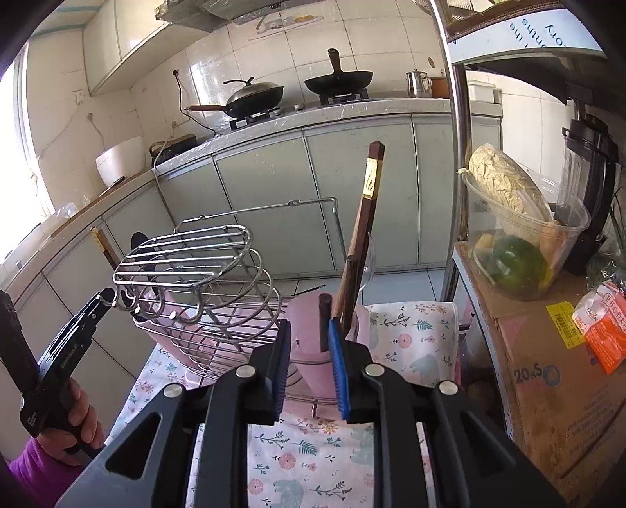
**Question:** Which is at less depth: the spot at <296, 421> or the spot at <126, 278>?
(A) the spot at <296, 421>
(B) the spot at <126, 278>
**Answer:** B

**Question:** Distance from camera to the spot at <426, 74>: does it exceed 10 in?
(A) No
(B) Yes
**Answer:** B

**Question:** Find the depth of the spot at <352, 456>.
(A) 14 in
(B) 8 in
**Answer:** B

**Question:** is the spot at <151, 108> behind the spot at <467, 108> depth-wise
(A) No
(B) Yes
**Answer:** B

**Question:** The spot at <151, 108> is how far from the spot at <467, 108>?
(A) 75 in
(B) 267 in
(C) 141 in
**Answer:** A

